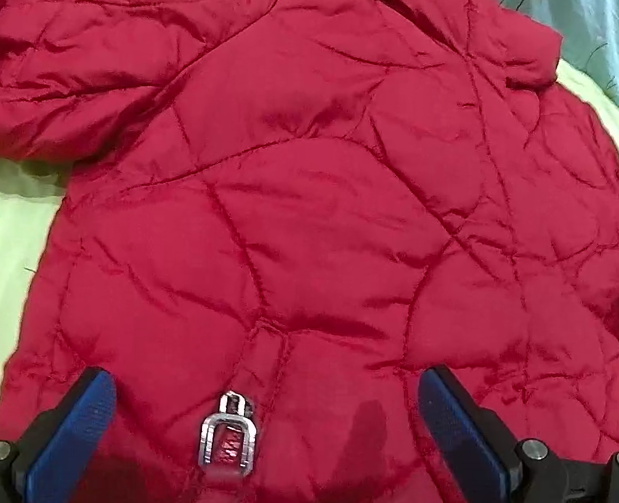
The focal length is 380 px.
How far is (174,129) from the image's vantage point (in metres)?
0.150

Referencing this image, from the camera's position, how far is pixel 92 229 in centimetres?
12.6

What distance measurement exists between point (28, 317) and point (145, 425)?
5.5cm

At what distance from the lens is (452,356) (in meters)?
0.149

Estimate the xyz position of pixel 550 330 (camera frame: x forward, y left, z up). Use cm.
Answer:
(18.1, -13.8, -4.3)

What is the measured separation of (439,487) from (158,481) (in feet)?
0.340

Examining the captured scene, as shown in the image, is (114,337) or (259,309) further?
(259,309)

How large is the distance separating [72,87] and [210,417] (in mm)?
148

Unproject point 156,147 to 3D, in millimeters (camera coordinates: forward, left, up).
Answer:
(146, 63, 44)

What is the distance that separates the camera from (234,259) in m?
0.138

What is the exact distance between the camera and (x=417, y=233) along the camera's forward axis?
167mm

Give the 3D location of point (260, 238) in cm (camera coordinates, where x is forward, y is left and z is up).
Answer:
(14.4, 1.9, 0.5)

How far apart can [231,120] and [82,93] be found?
0.070 metres

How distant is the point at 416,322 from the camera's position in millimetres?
150

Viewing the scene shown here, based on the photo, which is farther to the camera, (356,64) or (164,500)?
(356,64)

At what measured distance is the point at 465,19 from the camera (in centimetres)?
26.9

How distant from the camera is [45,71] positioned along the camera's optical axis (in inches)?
5.15

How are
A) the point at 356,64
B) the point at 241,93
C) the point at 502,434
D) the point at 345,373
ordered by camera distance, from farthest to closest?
the point at 356,64, the point at 241,93, the point at 345,373, the point at 502,434

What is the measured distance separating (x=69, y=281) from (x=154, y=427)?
0.192ft

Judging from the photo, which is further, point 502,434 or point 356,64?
point 356,64

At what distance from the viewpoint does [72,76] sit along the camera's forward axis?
133 millimetres

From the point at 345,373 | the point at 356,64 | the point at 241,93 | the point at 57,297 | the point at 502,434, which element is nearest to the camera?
the point at 502,434

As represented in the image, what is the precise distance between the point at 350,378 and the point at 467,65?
10.34 inches
